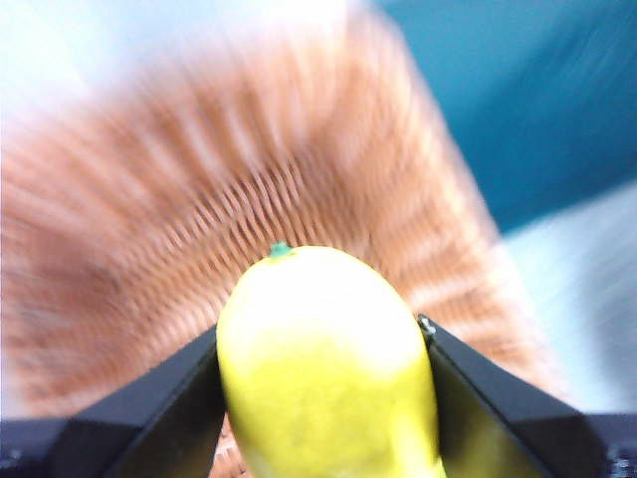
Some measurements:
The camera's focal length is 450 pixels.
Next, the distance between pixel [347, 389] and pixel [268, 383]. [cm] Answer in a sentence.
It comes to 1.6 cm.
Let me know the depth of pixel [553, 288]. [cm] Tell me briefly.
Somewhere near 26.3 cm.
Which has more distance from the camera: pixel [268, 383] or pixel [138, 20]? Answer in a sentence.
The more distant is pixel [138, 20].
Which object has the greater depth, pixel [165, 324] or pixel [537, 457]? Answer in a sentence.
That's pixel [165, 324].
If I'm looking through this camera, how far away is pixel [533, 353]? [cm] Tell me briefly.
Close to 19.4 cm.
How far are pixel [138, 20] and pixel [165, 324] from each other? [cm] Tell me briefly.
Approximately 16.6 cm.
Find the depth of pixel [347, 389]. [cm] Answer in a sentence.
Pixel [347, 389] sits about 9.1 cm away.
